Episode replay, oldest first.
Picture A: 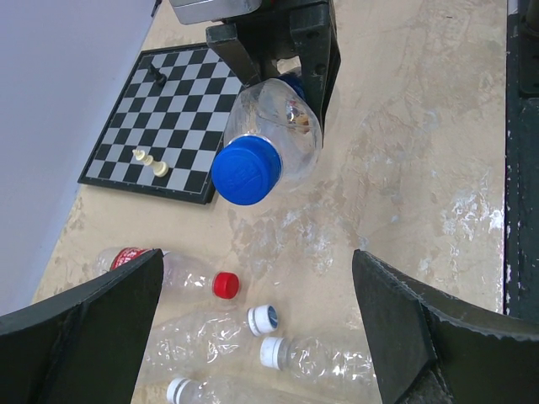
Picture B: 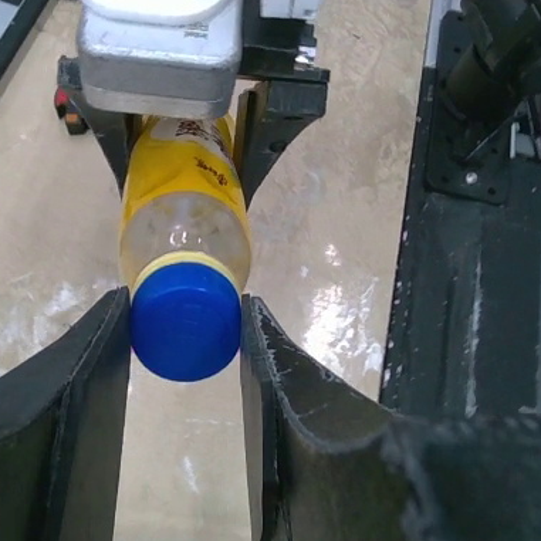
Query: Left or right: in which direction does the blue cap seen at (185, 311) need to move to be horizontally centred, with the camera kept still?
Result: right
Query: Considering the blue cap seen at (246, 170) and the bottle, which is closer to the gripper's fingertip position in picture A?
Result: blue cap
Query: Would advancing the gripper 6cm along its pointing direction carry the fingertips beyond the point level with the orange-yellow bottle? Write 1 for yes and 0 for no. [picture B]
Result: 1
